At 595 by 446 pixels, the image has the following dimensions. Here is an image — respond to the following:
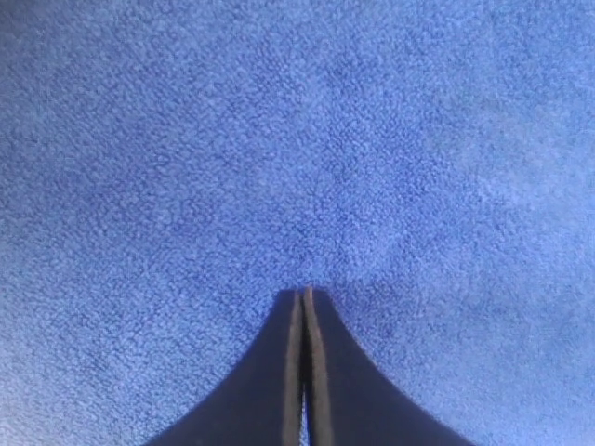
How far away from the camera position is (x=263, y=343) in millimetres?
89

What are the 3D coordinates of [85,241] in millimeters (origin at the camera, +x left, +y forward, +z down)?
(46, 101, 8)

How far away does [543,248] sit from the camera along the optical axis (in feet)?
0.392

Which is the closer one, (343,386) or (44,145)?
(343,386)

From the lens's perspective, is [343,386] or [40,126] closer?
[343,386]

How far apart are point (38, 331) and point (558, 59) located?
13.6 cm

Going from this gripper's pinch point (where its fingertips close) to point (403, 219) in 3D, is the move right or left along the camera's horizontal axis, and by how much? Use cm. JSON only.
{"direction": "right", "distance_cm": 2.5}

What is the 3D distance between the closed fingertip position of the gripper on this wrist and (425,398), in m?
0.039

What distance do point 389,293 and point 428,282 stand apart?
0.010 m

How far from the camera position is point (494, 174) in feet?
0.371

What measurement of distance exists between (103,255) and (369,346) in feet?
0.223

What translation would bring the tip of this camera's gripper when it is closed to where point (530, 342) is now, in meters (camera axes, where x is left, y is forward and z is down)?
(-0.062, 0.005, 0.006)

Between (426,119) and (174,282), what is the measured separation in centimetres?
7.0

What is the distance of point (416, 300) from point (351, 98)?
0.053 metres

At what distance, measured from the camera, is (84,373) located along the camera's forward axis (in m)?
0.107

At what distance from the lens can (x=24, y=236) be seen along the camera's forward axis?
0.323ft

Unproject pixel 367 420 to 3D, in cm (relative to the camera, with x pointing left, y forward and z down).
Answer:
(-1.0, 6.4, 3.0)

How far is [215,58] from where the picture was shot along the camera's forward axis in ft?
0.322

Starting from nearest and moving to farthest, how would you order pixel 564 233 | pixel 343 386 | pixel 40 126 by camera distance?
pixel 343 386, pixel 40 126, pixel 564 233

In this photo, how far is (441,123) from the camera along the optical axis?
4.28 inches

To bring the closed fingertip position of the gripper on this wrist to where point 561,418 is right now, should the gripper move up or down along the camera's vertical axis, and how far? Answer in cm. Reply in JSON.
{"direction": "down", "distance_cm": 3.0}

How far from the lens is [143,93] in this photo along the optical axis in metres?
0.097

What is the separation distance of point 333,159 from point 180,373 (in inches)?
2.48

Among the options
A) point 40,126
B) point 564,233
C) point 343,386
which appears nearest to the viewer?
point 343,386

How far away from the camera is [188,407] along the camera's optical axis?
0.113m

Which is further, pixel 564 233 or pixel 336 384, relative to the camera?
pixel 564 233

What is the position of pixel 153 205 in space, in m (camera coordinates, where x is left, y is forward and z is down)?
(0.032, 0.102, 0.001)
